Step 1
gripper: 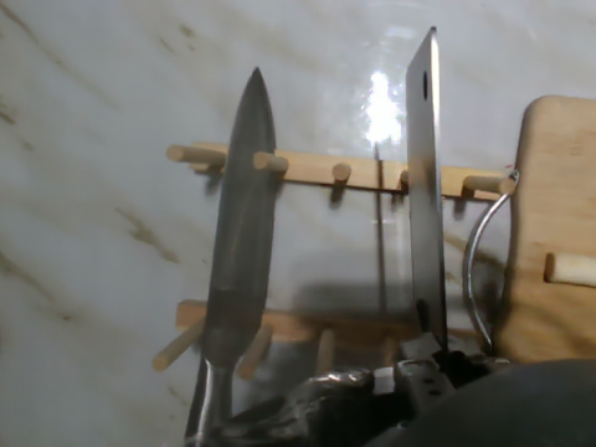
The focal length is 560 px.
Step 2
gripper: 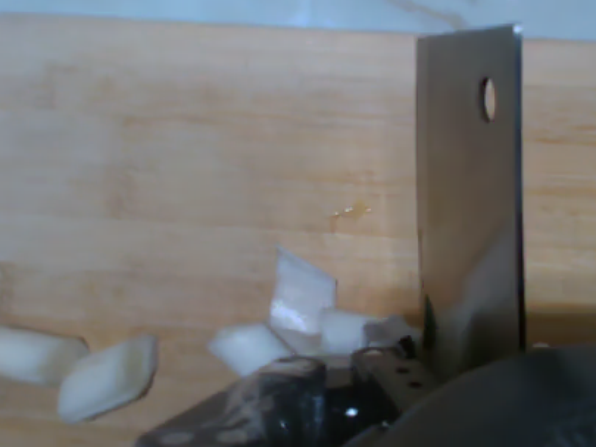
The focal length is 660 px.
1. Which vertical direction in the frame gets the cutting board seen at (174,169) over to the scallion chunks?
down
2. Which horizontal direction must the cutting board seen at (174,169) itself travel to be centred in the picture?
right
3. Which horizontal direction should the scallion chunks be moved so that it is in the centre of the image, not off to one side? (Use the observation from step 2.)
right
